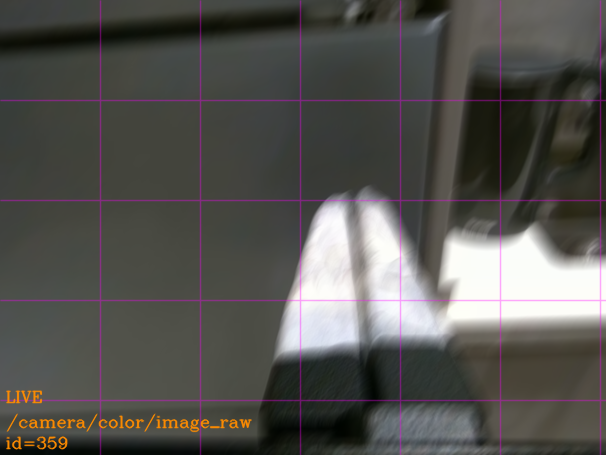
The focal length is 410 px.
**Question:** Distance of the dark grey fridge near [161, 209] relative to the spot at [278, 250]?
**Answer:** around 8.7 centimetres

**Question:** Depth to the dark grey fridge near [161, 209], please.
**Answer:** around 28.2 centimetres

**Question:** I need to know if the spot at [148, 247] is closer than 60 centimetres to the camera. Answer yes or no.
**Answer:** yes

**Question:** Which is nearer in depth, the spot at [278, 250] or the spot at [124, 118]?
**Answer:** the spot at [124, 118]

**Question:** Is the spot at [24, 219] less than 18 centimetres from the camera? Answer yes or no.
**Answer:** no

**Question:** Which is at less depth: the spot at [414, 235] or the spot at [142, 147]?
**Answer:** the spot at [142, 147]

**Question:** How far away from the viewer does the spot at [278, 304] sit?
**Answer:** around 33.2 centimetres

